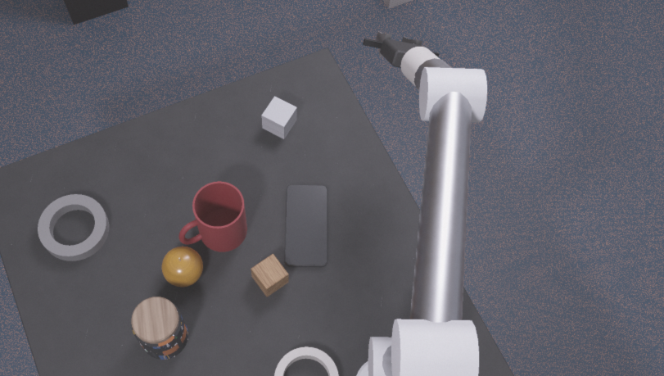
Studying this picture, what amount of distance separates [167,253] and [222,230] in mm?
108

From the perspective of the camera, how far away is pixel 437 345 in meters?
0.768

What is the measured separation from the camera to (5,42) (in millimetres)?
2518

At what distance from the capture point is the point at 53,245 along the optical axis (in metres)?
1.277

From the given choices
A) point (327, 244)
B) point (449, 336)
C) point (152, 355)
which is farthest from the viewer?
point (327, 244)

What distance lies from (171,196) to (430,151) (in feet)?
1.867

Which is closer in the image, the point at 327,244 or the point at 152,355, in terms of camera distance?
the point at 152,355

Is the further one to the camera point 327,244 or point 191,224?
point 327,244

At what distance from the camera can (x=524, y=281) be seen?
2.260m

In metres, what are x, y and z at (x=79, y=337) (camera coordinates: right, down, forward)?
(-0.411, 0.243, 1.238)

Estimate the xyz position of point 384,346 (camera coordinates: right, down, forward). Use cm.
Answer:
(7.1, 21.3, 102.6)

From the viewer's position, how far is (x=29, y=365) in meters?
2.078

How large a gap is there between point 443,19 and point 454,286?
1973 mm

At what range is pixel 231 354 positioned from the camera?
1.239 m

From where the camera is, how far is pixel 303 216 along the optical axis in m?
1.341

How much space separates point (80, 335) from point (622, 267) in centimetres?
166.6

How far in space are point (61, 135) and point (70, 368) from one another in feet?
4.339

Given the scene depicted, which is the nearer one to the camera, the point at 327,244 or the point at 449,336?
the point at 449,336

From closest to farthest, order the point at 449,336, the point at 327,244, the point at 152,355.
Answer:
the point at 449,336, the point at 152,355, the point at 327,244

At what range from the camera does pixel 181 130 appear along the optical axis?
140.9cm

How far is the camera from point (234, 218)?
1337 mm

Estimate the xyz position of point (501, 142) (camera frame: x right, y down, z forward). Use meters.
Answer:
(0.548, -0.146, 2.457)

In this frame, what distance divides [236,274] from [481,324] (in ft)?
1.389
